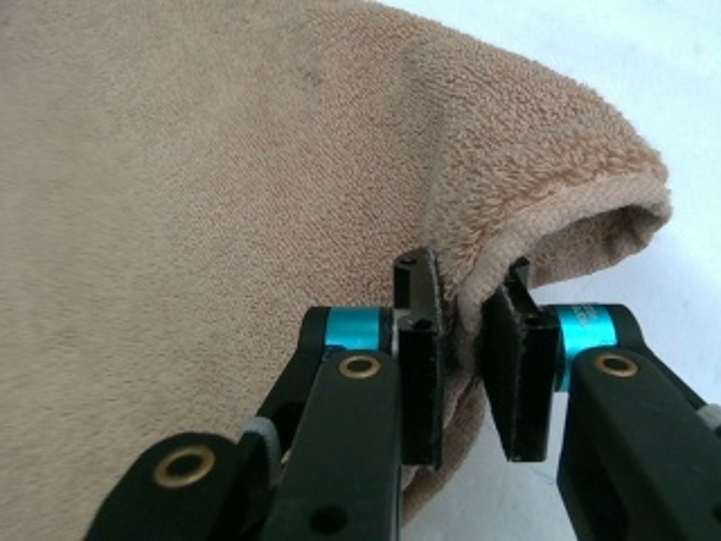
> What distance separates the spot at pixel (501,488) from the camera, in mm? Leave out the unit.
126
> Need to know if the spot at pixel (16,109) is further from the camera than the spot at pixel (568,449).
yes
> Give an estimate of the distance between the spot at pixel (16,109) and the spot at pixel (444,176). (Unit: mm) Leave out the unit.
222
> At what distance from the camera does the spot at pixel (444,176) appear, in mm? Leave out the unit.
117
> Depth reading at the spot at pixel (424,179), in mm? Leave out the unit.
151
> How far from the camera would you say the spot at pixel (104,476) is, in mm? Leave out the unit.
140
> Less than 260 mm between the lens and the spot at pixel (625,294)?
yes
